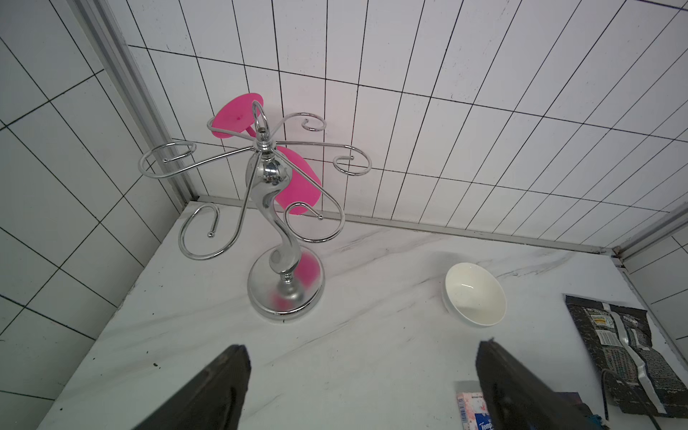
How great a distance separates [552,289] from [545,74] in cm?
43.9

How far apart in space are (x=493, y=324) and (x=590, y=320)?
26.9cm

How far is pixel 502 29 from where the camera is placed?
0.356 meters

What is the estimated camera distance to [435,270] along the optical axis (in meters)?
0.550

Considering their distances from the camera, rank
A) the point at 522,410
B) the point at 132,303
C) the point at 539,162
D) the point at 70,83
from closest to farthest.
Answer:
the point at 522,410 < the point at 70,83 < the point at 132,303 < the point at 539,162

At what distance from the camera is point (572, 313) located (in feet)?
1.723

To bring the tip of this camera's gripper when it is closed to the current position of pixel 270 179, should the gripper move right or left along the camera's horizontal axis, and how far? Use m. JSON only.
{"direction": "left", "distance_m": 0.097}

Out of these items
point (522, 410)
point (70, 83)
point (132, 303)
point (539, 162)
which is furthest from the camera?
point (539, 162)

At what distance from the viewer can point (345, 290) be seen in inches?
19.31

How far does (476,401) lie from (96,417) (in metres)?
0.553

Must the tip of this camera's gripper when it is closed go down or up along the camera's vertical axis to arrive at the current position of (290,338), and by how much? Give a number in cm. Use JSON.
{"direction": "down", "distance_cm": 15.1}

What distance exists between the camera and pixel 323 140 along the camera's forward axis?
19.44 inches

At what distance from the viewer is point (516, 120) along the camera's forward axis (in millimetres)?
453

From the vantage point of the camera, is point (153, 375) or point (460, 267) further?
point (460, 267)

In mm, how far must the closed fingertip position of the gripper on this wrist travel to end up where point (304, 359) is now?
366

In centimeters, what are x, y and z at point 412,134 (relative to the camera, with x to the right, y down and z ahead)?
(11.6, -15.1, 47.8)

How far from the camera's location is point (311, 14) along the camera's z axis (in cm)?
35.2

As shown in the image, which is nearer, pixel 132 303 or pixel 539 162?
pixel 132 303

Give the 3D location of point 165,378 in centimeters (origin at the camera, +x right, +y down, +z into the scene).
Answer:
(-28.7, 23.0, 36.3)

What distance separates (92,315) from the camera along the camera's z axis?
40.5 cm

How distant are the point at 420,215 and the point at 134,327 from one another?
0.615 m

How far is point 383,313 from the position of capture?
472 mm

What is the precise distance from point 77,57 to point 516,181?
2.632 feet

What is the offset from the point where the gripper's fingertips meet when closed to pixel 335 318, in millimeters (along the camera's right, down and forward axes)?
(-35, 131, 358)

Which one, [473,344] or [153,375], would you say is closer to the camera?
[153,375]

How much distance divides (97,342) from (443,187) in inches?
27.12

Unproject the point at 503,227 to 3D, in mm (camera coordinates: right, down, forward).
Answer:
(404, 30, 656)
